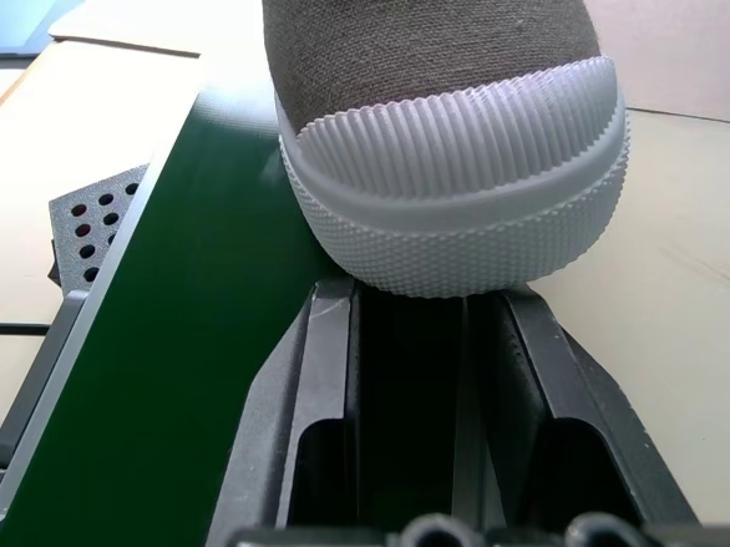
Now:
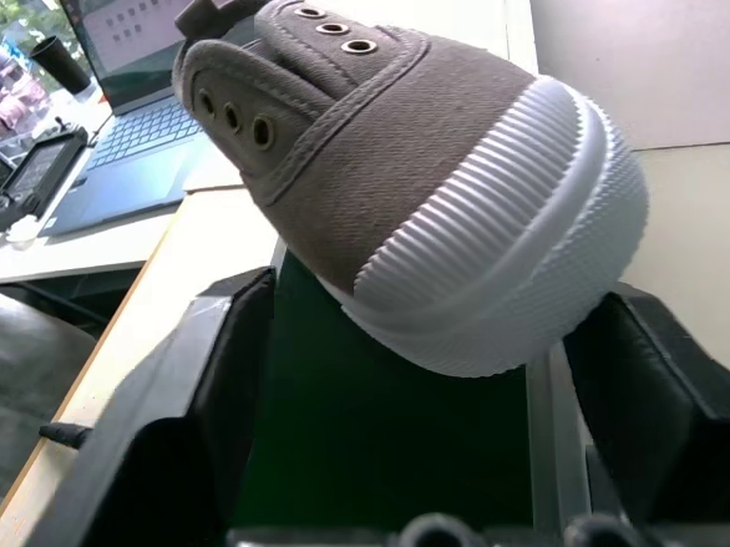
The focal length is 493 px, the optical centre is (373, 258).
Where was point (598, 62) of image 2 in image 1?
hidden
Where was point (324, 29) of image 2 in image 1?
out of view
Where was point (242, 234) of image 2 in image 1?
[122, 100]
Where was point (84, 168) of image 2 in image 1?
out of view
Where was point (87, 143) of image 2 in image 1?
out of view
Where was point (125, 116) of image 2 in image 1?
out of view
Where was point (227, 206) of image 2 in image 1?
[106, 64]
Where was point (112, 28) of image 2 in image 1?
out of view
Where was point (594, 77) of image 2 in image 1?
hidden
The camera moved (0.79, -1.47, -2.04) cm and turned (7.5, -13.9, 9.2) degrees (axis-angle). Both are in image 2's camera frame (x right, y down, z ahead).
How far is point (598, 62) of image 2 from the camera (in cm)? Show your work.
In image 1: hidden, so can't triangulate
Depth ≈ 26.0 cm
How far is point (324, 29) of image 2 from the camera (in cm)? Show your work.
In image 1: out of view, so can't triangulate
Depth ≈ 9.9 cm
